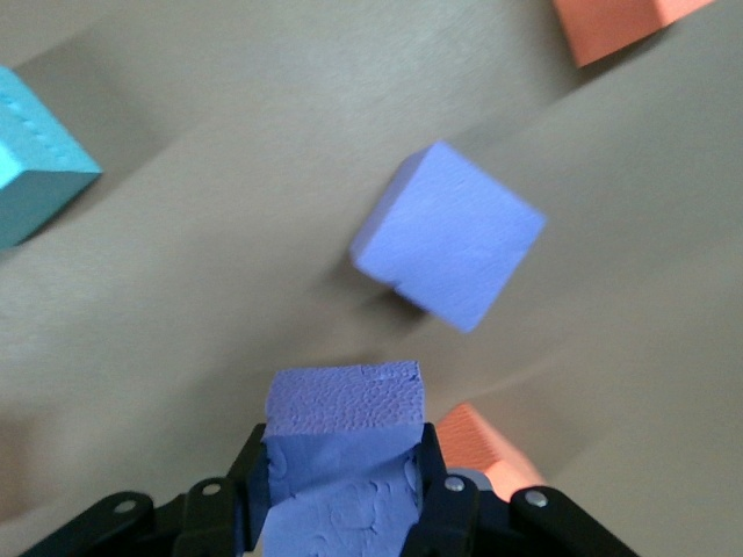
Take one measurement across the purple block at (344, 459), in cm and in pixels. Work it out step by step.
True size ≈ 4.4 cm
Edge pixels: (269, 459), (412, 459)
Size in pixels = 412 - 269 = 143 px
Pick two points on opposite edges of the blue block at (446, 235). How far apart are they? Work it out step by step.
True size ≈ 6.1 cm
Edge pixels: (405, 297), (487, 175)
Size in pixels = √((487 - 405)² + (297 - 175)²) = 147 px
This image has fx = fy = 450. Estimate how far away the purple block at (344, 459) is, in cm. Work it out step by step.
Depth = focal length · true size / size in pixels = 450 · 4.4 / 143 = 13.8 cm
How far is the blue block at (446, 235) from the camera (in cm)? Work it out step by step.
Depth = focal length · true size / size in pixels = 450 · 6.1 / 147 = 18.7 cm
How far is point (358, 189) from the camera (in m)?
0.235
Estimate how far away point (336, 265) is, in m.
0.242
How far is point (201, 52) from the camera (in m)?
0.214
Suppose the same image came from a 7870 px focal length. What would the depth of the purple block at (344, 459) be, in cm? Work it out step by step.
Depth = focal length · true size / size in pixels = 7870 · 4.4 / 143 = 242.2 cm
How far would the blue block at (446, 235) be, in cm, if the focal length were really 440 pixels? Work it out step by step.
Depth = focal length · true size / size in pixels = 440 · 6.1 / 147 = 18.3 cm
